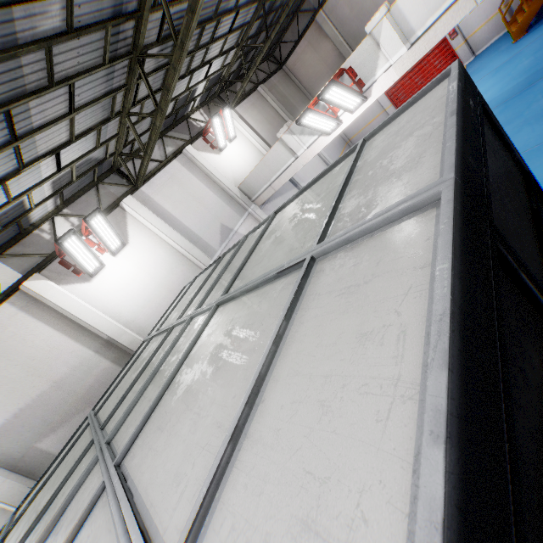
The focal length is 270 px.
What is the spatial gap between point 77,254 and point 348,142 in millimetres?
19815

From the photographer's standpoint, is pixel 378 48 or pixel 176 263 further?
pixel 176 263

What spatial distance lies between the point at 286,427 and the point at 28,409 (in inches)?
365

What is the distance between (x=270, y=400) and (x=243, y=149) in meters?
15.0

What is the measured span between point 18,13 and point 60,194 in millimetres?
5494

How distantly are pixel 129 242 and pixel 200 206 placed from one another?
344 centimetres

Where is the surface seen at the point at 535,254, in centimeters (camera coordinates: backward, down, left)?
(-209, -13, -203)

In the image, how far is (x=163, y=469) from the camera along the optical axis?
1.83 meters

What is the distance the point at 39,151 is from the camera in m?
6.38

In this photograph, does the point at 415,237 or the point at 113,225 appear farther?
the point at 113,225

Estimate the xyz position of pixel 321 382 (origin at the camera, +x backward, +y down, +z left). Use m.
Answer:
(-1.21, 0.49, -0.22)

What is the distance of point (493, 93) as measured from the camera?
10.9 metres

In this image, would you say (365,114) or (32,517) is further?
(365,114)

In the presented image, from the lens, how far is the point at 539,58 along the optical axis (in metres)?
10.0

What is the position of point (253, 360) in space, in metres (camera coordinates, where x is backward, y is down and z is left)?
(-1.85, 0.60, 0.12)

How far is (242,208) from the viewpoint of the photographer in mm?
13258

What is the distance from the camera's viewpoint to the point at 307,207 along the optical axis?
11.1ft

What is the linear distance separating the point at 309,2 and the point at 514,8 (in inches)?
414

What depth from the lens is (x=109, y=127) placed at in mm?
8180

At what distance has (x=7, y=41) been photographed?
4.11 metres

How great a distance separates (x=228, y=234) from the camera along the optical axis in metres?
12.4

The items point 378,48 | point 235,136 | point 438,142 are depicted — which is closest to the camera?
point 438,142

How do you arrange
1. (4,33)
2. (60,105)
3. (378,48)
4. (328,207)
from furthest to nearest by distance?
(378,48) → (60,105) → (4,33) → (328,207)
